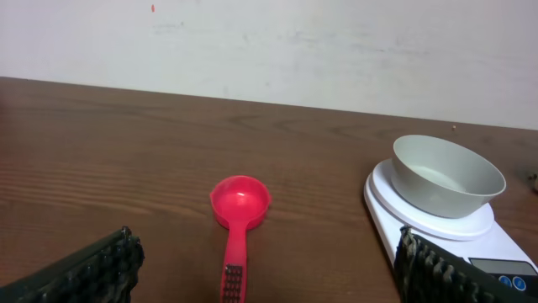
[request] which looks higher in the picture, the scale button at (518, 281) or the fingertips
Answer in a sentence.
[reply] The fingertips are higher in the picture.
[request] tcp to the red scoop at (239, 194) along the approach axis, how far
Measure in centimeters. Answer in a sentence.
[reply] The axial distance from the jaws to the red scoop at (239, 194) is 20.1 cm.
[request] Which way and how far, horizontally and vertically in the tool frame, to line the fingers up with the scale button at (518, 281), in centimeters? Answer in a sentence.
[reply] Move the gripper 23.9 cm to the right and 15.5 cm down.
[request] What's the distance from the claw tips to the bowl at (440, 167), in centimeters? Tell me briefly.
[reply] The bowl at (440, 167) lies roughly 35.1 cm from the fingertips.
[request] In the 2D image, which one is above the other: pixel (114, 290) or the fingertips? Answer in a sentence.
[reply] The fingertips appear above pixel (114, 290) in the 2D image.
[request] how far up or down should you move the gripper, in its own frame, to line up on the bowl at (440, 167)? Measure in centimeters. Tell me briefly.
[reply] Go 10.7 cm down.
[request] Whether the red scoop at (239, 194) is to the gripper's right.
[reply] No.
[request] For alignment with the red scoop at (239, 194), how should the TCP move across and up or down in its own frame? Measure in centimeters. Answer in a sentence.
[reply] It's 3.7 cm to the left and 11.9 cm down in the gripper's frame.
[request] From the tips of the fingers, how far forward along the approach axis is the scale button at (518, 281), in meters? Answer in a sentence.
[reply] For the fingertips to be even with the scale button at (518, 281), the arm must advance 0.110 m.
